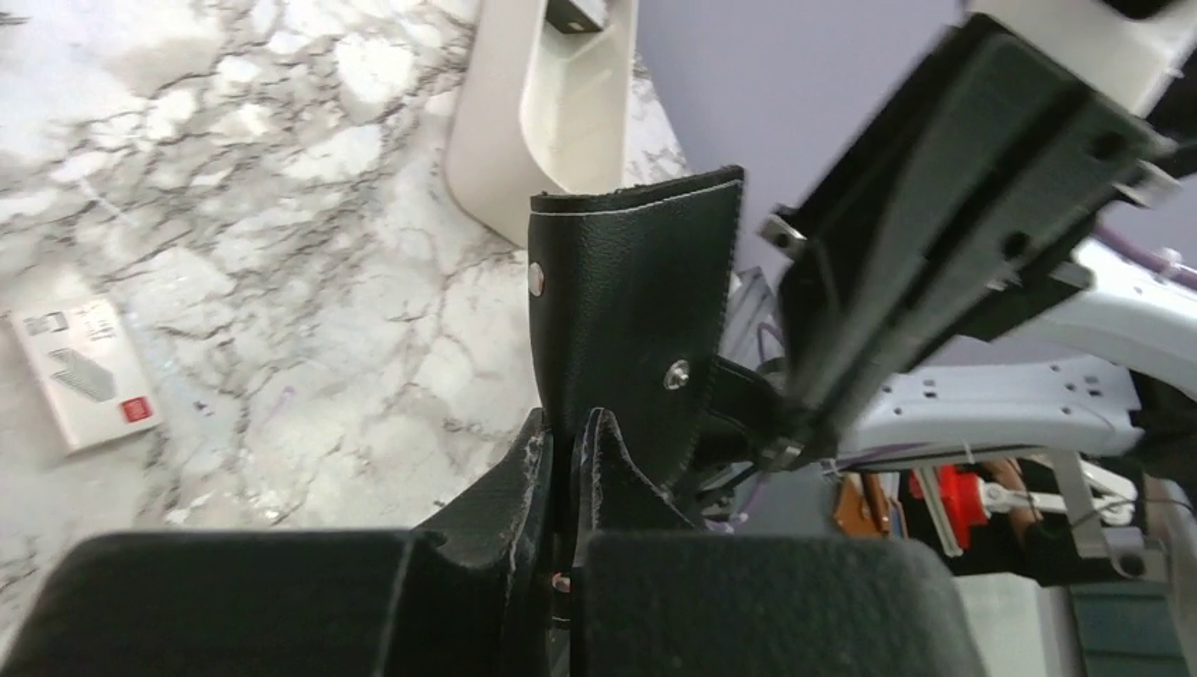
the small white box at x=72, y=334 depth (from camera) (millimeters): 222
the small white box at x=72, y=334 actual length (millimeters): 53
